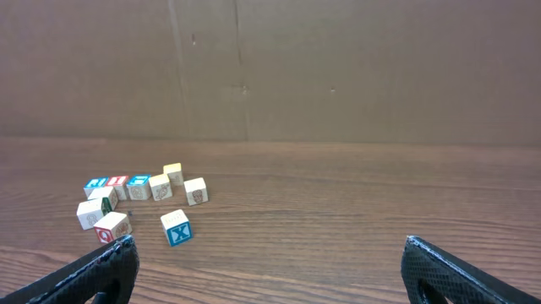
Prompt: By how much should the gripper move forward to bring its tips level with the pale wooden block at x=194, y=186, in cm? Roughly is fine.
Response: Measured along the approach axis, the fingertips are short of the pale wooden block at x=194, y=186 by 30 centimetres.

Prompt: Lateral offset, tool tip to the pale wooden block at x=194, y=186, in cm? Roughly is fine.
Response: The left-right offset of the pale wooden block at x=194, y=186 with respect to the end effector is 12 centimetres left.

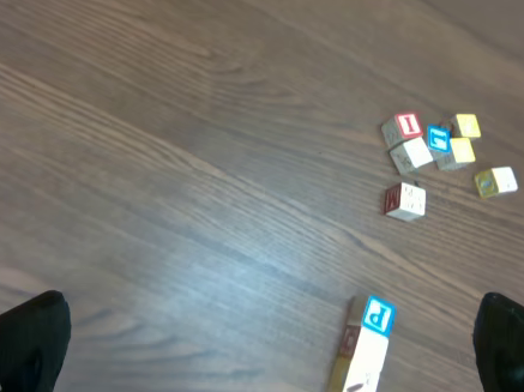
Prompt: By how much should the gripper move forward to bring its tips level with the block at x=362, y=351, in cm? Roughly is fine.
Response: Measured along the approach axis, the fingertips are short of the block at x=362, y=351 by 17 centimetres.

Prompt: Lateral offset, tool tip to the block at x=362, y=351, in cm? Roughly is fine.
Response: The left-right offset of the block at x=362, y=351 with respect to the end effector is 9 centimetres right.

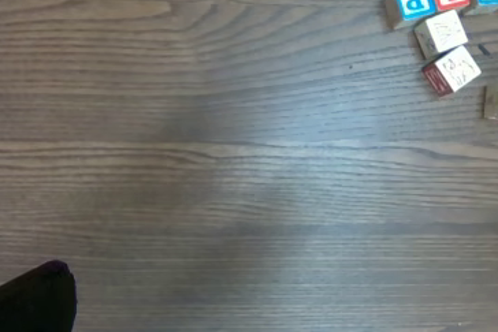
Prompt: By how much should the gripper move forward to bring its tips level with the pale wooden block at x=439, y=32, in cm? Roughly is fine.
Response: Measured along the approach axis, the fingertips are short of the pale wooden block at x=439, y=32 by 30 centimetres.

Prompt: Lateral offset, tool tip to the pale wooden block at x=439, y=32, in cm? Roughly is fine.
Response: The left-right offset of the pale wooden block at x=439, y=32 with respect to the end effector is 12 centimetres right.

